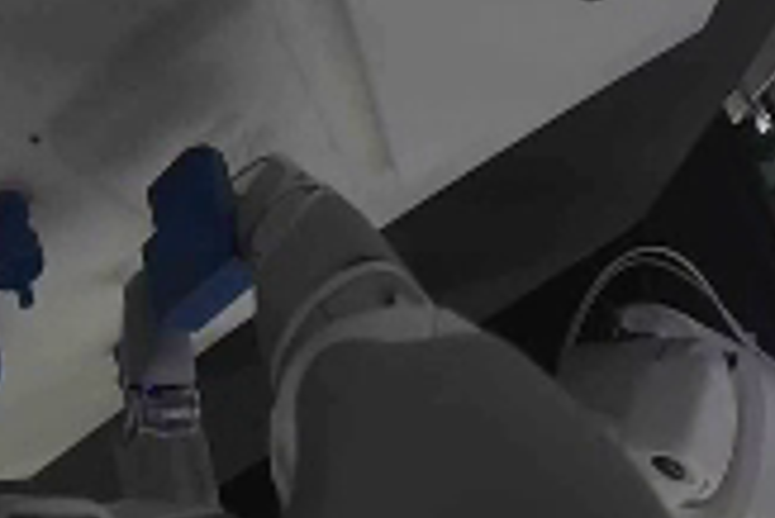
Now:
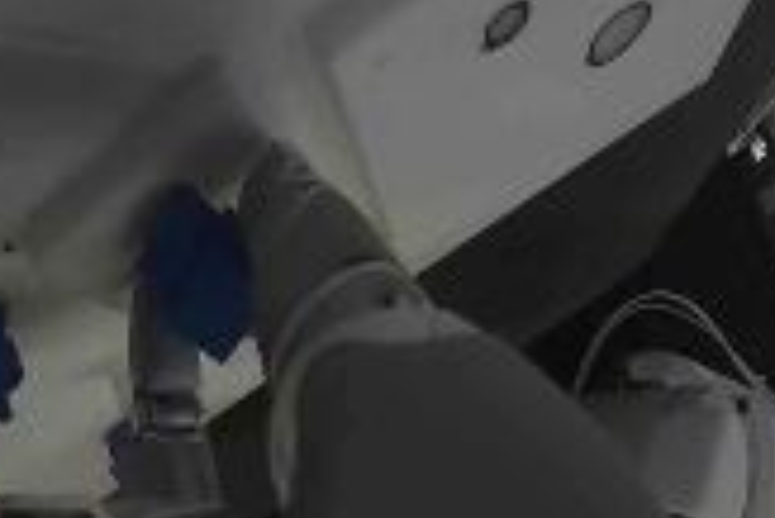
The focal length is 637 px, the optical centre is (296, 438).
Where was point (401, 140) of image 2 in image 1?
[404, 58]
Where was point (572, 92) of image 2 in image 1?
[568, 24]
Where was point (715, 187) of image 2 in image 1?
[712, 145]
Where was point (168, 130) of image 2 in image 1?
[190, 31]
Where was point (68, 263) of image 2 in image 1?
[92, 155]
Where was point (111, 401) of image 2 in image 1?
[122, 313]
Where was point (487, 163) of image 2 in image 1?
[485, 92]
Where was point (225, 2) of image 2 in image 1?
out of view
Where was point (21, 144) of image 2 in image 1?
[55, 39]
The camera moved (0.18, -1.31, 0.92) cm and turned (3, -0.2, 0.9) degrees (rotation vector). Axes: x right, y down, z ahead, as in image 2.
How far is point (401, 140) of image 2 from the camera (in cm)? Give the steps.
Same point in image 1: (404, 58)
Lens distortion: too large to triangulate
Depth by eye: about 14.9 cm
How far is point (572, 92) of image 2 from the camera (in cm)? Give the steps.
Same point in image 1: (568, 24)
Lens distortion: too large to triangulate
Depth by eye: about 17.3 cm
